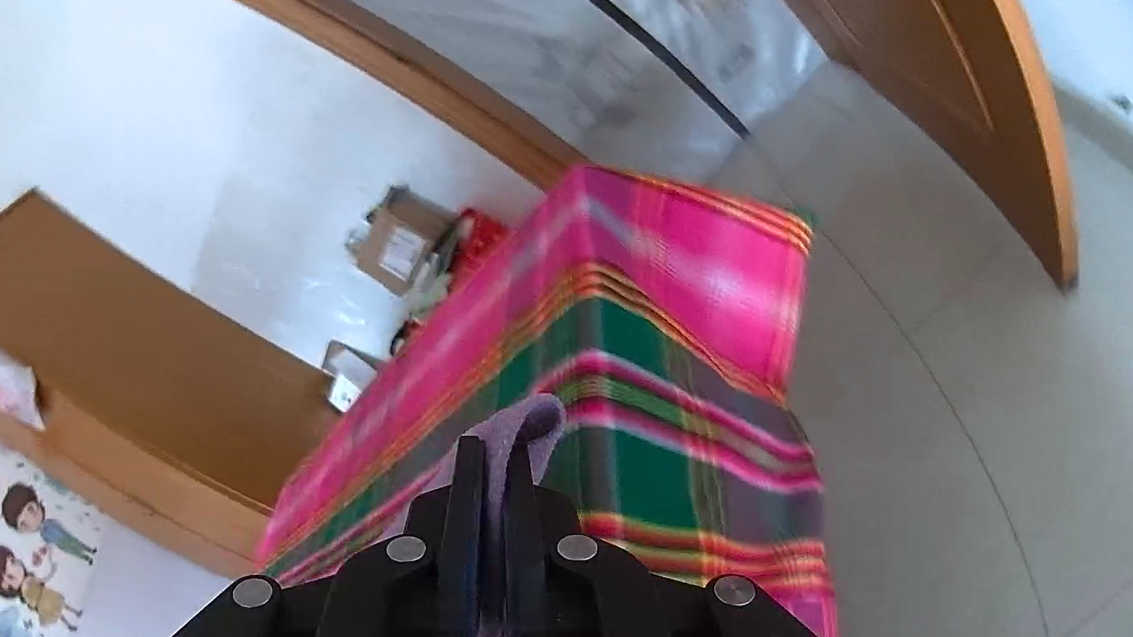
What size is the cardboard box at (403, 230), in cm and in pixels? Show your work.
True size: about 22.8 cm
Edge pixels: (374, 278), (423, 201)
Apparent size = sqrt((423 - 374)^2 + (278 - 201)^2) = 91 px
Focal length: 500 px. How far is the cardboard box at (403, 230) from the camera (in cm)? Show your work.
Distance = focal length * true size / apparent size = 500 * 22.8 / 91 = 125.3 cm
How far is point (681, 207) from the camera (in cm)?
34.0
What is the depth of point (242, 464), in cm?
122.6
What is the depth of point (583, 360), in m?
0.22
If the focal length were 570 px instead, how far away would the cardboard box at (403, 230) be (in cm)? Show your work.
Distance = focal length * true size / apparent size = 570 * 22.8 / 91 = 142.8 cm
